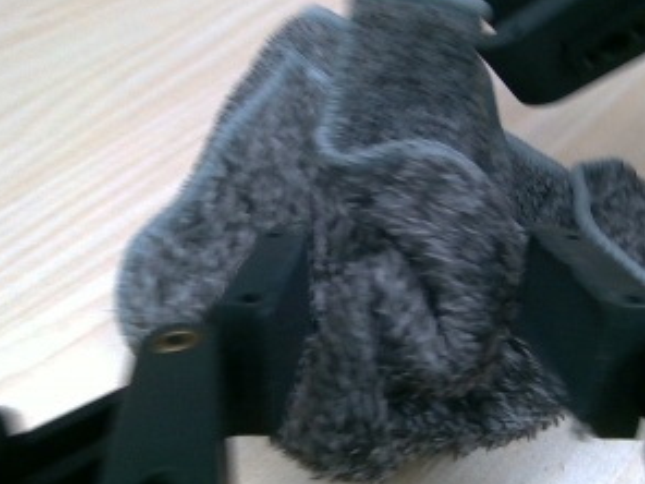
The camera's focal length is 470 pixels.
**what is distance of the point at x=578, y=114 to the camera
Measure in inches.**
7.9 inches

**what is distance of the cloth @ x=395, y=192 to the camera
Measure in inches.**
4.6 inches

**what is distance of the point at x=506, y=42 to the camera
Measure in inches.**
4.9 inches

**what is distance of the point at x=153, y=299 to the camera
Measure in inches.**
4.7 inches

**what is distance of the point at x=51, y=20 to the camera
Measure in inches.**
10.2 inches

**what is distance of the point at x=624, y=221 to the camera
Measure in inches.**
6.3 inches

